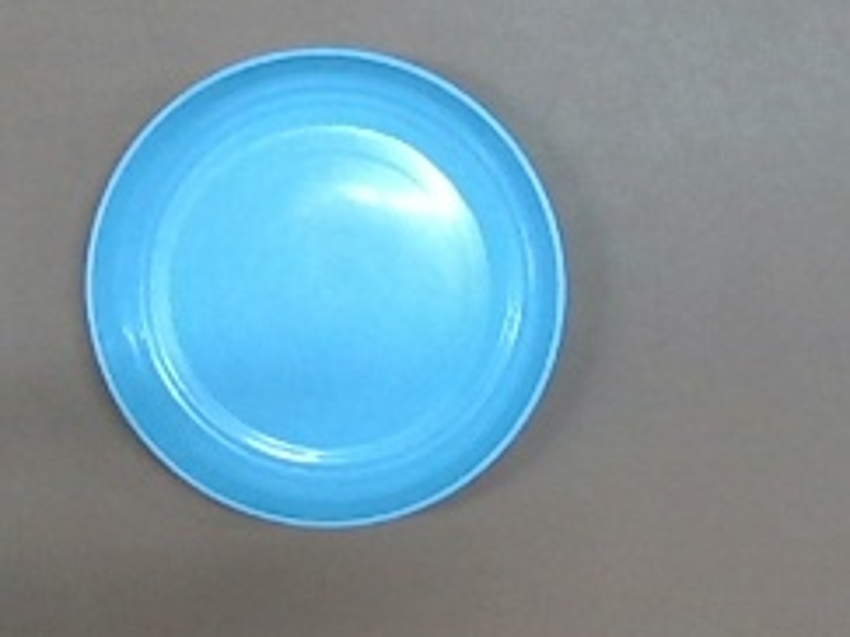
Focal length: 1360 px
Input: How about the blue plate, does it exceed 46 cm across? (Y/N)
Output: N
